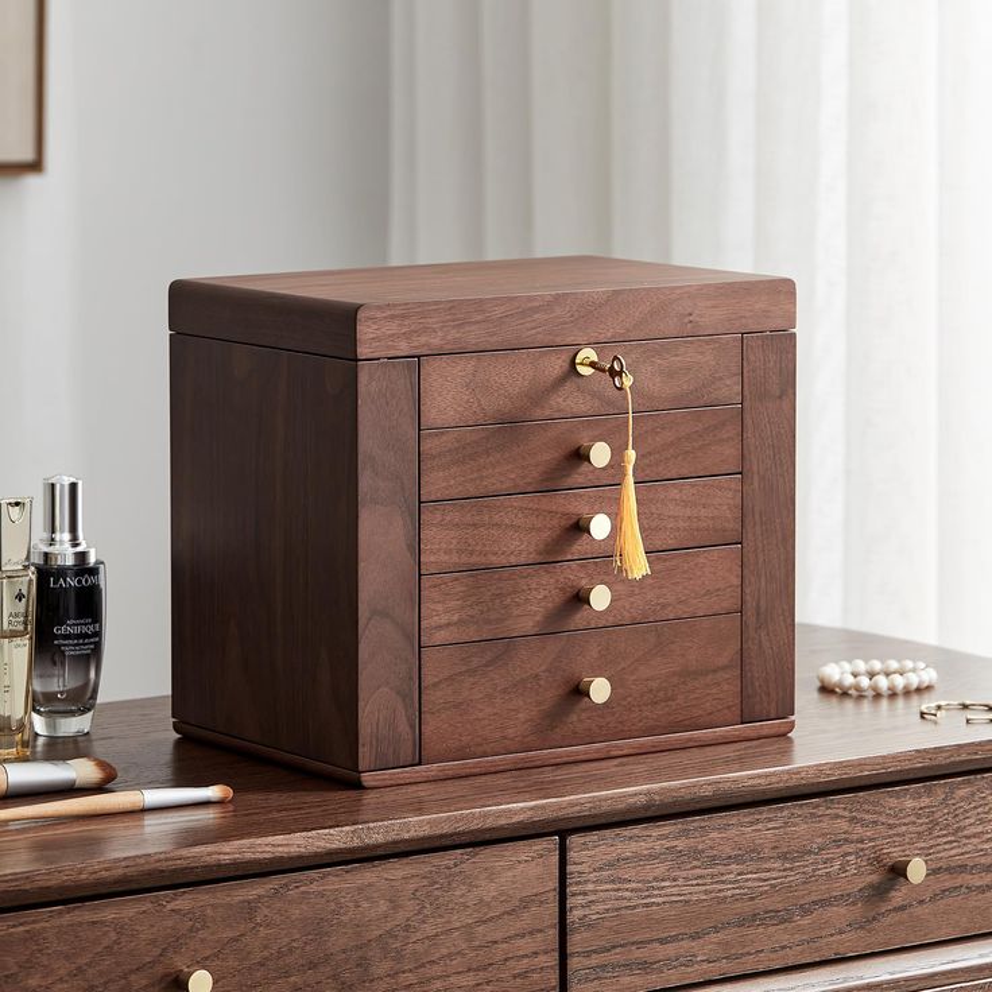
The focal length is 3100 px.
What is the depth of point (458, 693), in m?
1.610
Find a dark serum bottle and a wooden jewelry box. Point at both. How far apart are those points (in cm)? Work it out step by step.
Dark serum bottle: at (66, 616), depth ≈ 163.3 cm
Wooden jewelry box: at (477, 515), depth ≈ 160.5 cm
Offset in the image plane ≈ 22.3 cm
Depth offset = 163.3 − 160.5 = 2.8 cm
Total distance = √(offset in the image plane² + depth offset²) = √(22.3² + 2.8²) = 22.5 cm
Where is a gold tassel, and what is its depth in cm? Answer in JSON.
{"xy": [627, 508], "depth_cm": 162.5}
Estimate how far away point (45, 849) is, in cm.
147.8
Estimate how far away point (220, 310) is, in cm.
164.9
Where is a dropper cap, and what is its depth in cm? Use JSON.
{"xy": [62, 524], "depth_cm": 163.9}
